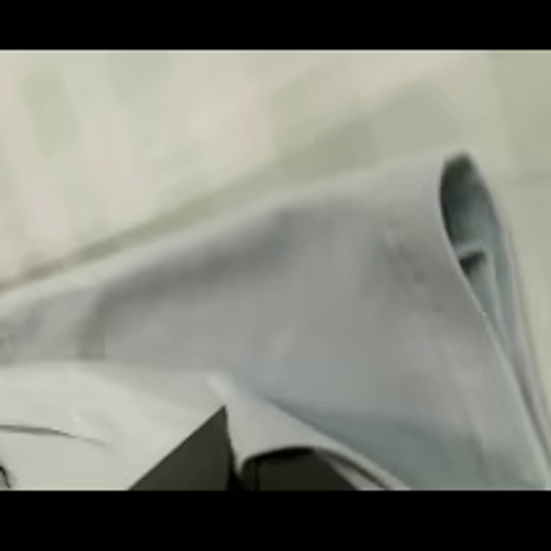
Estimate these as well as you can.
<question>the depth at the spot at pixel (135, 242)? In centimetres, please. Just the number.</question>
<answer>29.5</answer>
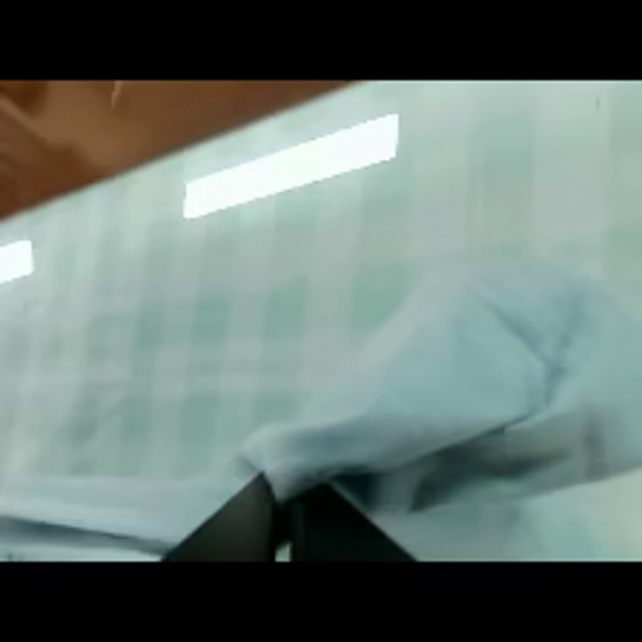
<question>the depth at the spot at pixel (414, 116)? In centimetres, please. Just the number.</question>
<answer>43.2</answer>
